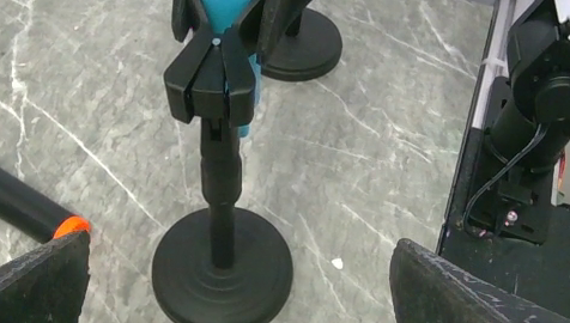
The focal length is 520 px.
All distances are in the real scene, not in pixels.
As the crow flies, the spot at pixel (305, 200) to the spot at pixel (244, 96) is 24 centimetres.
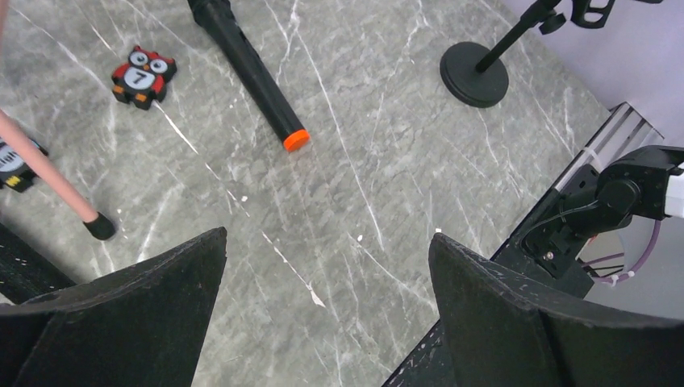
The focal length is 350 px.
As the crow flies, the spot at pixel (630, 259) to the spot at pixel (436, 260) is 55 centimetres.
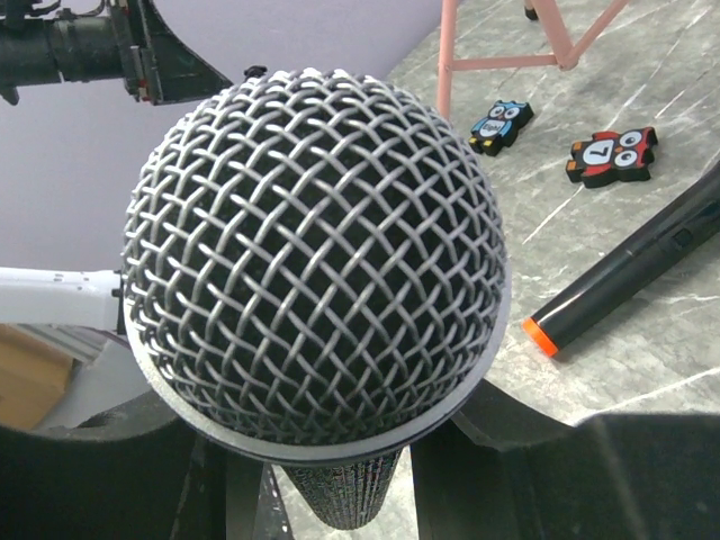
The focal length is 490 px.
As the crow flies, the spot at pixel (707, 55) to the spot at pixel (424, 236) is 55 centimetres.
